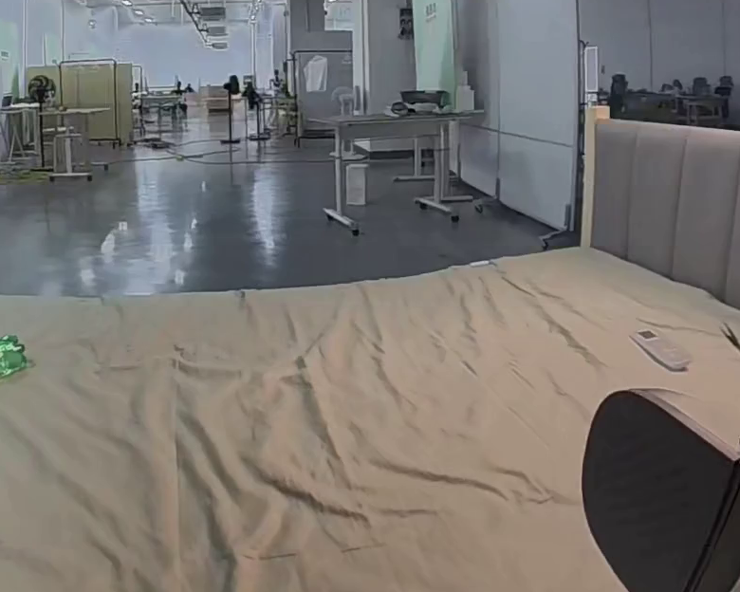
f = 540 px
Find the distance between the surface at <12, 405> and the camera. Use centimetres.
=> 70.6
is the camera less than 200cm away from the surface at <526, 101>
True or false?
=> false
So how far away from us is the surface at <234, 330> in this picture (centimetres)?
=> 103.1
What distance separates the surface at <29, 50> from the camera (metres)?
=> 5.944
